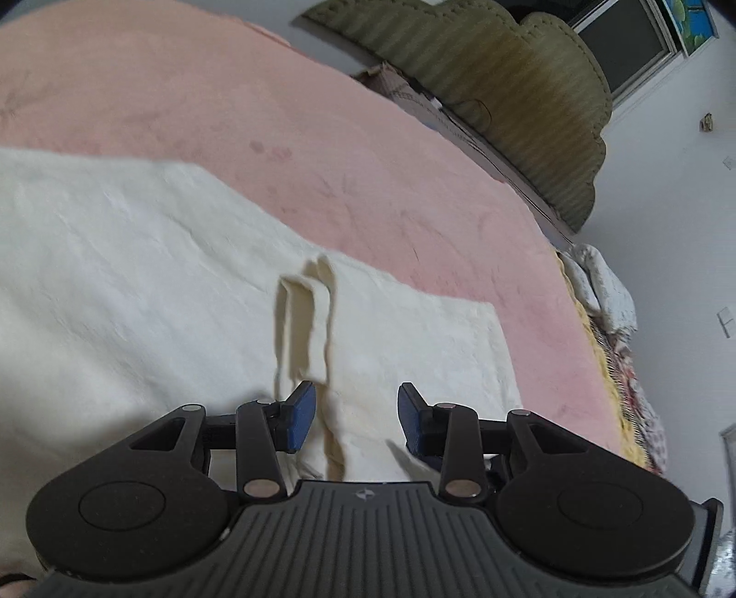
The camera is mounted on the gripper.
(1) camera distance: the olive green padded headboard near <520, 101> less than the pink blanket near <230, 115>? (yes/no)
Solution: no
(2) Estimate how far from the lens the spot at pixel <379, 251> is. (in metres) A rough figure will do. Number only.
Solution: 0.34
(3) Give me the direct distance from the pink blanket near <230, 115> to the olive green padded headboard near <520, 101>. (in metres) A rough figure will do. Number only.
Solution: 1.61
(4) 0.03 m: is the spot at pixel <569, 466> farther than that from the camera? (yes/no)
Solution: yes
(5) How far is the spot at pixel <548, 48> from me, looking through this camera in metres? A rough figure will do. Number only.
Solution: 1.09
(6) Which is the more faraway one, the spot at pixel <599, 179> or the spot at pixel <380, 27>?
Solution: spot at pixel <599, 179>
